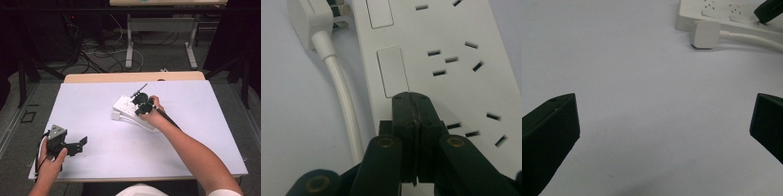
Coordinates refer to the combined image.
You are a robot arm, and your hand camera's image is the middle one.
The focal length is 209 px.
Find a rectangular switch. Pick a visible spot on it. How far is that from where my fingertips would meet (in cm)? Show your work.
Where the fingertips would meet: pixel (407, 109), depth ≈ 11.2 cm
Rectangular switch: pixel (393, 72), depth ≈ 12.0 cm
Forward = object depth - fingertip depth = 12.0 - 11.2 = 0.8 cm
Right of the fingertips ≈ -0.7 cm
Down from the fingertips ≈ -2.1 cm
Straight-line distance = √(forward² + right² + down²) = √(0.8² + (-0.7)² + (-2.1)²) = 2.4 cm
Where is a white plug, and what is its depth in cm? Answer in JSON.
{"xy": [314, 7], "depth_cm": 12.0}
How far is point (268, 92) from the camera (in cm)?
14.5
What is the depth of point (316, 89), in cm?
14.5
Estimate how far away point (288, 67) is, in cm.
14.9
